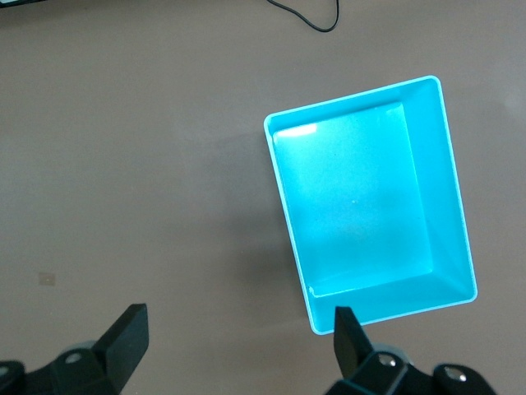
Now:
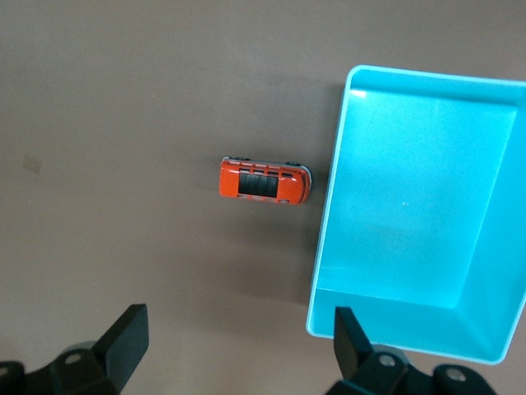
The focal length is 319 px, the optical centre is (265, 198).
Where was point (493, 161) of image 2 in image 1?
[404, 145]
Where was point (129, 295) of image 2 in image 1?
[159, 367]
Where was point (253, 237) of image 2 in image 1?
[247, 274]
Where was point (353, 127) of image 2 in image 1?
[291, 158]
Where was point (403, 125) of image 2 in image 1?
[327, 143]
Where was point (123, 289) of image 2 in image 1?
[152, 363]
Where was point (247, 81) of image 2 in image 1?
[199, 153]
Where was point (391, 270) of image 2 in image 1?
[368, 259]
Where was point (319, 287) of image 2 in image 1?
[315, 296]
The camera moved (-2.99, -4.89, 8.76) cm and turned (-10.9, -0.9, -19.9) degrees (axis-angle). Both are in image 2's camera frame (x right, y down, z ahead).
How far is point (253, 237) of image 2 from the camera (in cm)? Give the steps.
In image 1: (247, 274)
Lens distortion: small
With the camera's turn undone = (247, 274) rotated by (10.9, 0.9, 19.9) degrees = (238, 204)
Shift in y = 204 - 237 = -33 px
Pixels from centre = 204 - 198 = 6 px
Depth = (focal length * move down - pixels from centre * move ahead) / shift = (319 * (-4.89) - 6 * 8.76) / (-33) = (-1559.91 - 52.56) / (-33) = -1612.47 / (-33) = 48.9 cm
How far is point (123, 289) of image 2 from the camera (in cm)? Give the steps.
In image 1: (152, 363)
Lens distortion: small
With the camera's turn undone = (152, 363) rotated by (10.9, 0.9, 19.9) degrees = (128, 250)
Shift in y = 250 - 289 = -39 px
Pixels from centre = 250 - 198 = 52 px
Depth = (focal length * move down - pixels from centre * move ahead) / shift = (319 * (-4.89) - 52 * 8.76) / (-39) = (-1559.91 - 455.52) / (-39) = -2015.43 / (-39) = 51.7 cm
